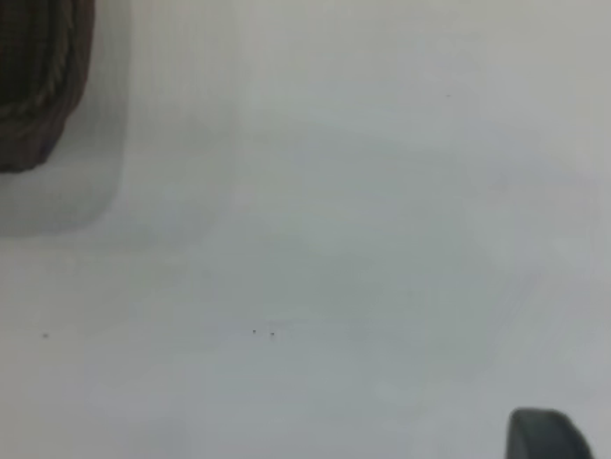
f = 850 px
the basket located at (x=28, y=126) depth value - 37.7 centimetres.
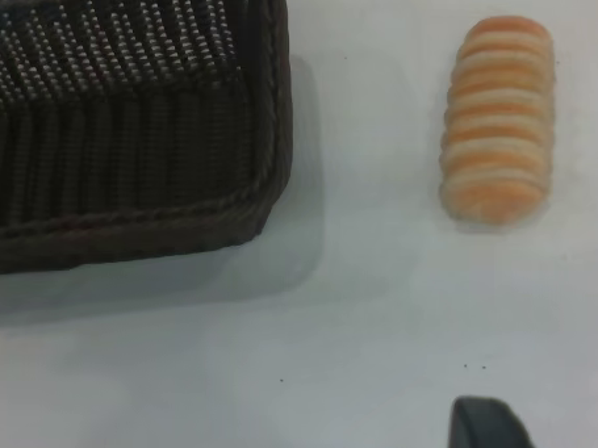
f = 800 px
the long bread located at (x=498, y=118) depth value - 48.5 centimetres.
